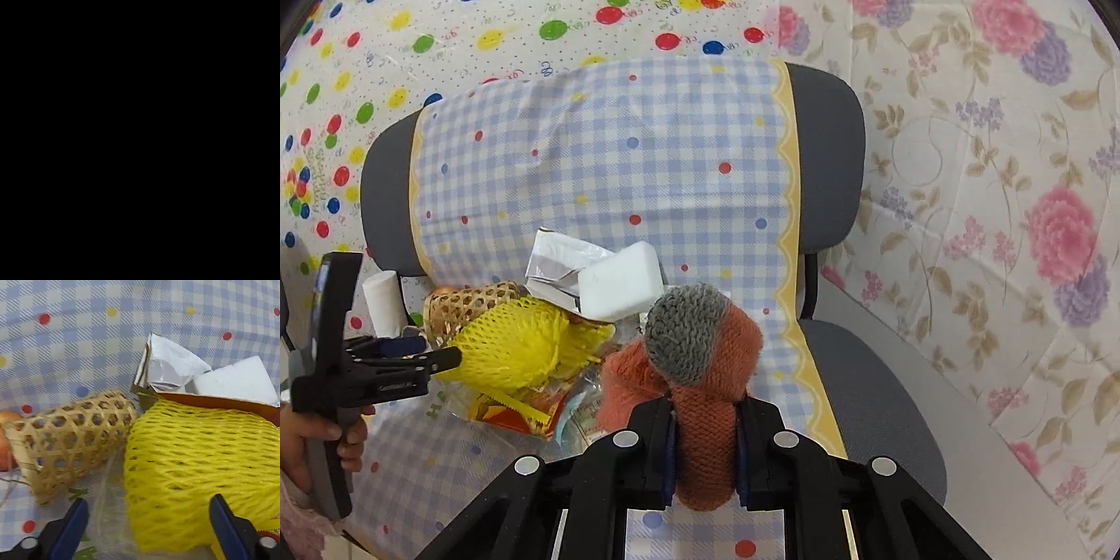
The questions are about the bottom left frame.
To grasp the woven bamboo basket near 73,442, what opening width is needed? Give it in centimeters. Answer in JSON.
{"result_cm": 7.0}
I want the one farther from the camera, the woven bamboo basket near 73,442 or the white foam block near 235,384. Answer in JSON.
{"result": "white foam block"}
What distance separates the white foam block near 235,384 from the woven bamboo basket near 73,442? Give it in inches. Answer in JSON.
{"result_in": 8.2}
